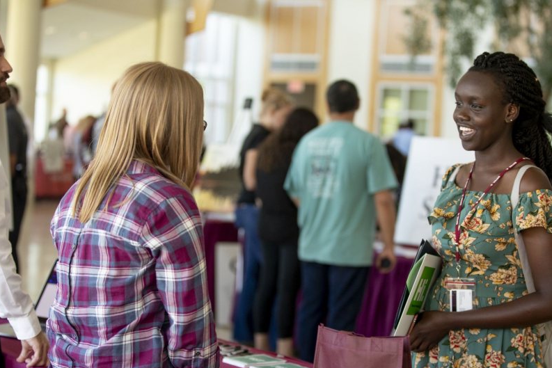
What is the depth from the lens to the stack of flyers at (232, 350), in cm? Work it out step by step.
Opposite edges: (219, 351), (248, 349)
True size parallel to the image plane ≈ 8.9 cm
Apparent size = √((248 - 219)² + (351 - 349)²) = 29 px
Focal length ≈ 790 px
Distance = focal length × true size / apparent size = 790 × 8.9 / 29 = 242.4 cm
